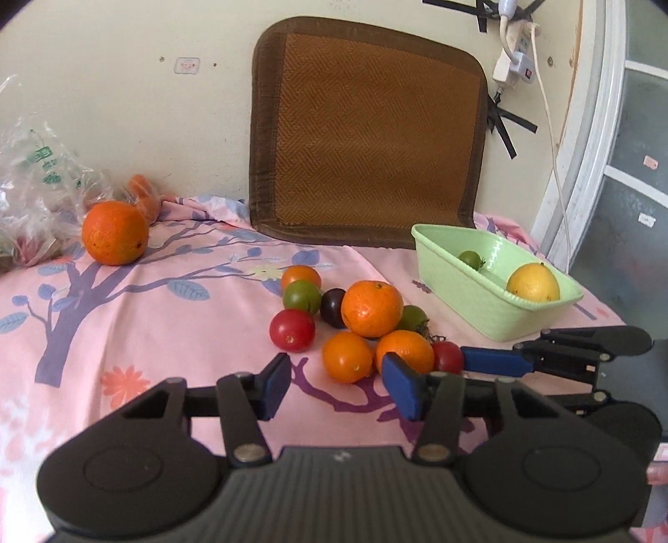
[request] Which of the orange tomato at pixel (346,353) or the large yellow fruit at pixel (532,281) could a straight wire from the camera reach using the shorter length? Return JSON.
[reply] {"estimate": "the orange tomato"}
[request] Someone directly in front of the camera, looking back at it, wants to face the large yellow fruit at pixel (532,281). Should they turn left or right? Return JSON.
[reply] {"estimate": "left"}
[request] Suppose the large yellow fruit at pixel (532,281) and the green tomato at pixel (302,295) swapped positions. From the camera's view, which side of the large yellow fruit at pixel (532,281) would the green tomato at pixel (302,295) sit on, left or right? Return JSON.
[reply] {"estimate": "right"}
